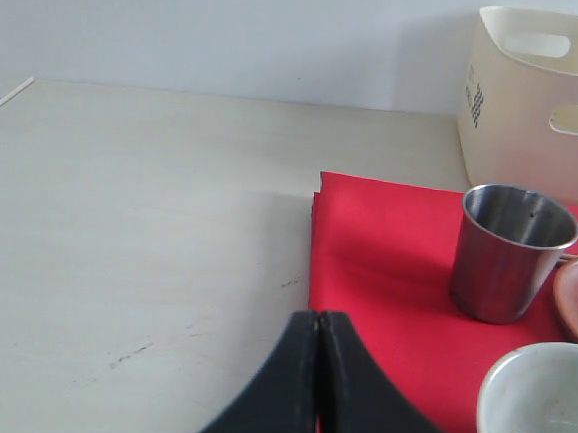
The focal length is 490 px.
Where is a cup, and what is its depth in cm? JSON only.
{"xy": [509, 253], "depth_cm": 31.6}
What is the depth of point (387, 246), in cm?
40.6
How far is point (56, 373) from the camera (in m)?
0.30
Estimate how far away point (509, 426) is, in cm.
28.5
